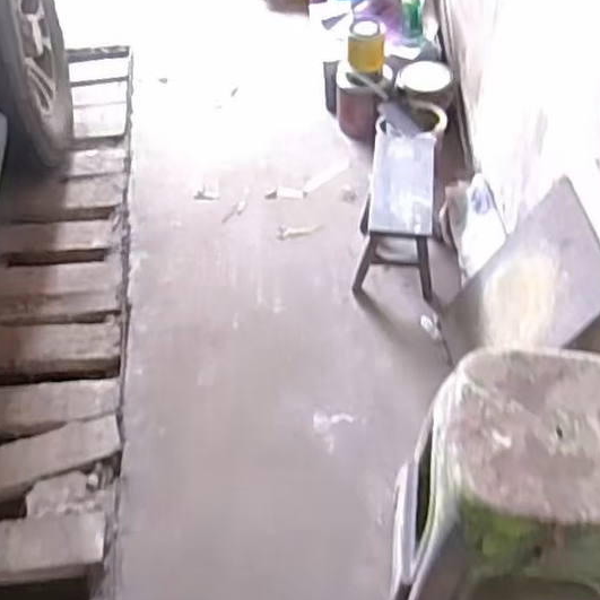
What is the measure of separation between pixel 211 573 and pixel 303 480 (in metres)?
0.263

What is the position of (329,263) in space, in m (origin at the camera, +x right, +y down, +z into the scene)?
(0.078, -0.096, 2.045)

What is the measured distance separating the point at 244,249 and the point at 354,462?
2.419 feet

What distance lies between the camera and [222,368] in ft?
6.023

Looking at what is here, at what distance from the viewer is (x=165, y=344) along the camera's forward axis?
1891mm

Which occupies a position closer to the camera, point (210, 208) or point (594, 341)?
point (594, 341)

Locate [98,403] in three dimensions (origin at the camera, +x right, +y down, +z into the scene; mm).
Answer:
(-494, 256, 1870)

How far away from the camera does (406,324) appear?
1932 millimetres

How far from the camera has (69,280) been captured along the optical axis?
2.101 metres

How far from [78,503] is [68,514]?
3.5cm

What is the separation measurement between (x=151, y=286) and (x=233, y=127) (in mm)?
720

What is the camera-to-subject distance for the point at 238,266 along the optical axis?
2076 millimetres

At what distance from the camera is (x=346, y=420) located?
169.8cm

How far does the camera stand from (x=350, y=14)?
2578 mm

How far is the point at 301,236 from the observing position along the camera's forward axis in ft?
6.992

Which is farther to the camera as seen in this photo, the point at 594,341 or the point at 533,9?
the point at 533,9

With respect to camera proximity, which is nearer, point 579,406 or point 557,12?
point 579,406

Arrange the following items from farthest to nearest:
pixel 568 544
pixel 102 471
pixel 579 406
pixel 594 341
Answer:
pixel 102 471 > pixel 594 341 > pixel 579 406 > pixel 568 544

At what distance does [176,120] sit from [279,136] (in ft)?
1.190

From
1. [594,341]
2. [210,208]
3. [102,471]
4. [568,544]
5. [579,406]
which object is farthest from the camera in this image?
[210,208]

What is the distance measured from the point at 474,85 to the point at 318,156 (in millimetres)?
500

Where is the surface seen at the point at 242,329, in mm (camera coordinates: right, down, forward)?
(-145, 74, 1915)

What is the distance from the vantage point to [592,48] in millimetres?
1438
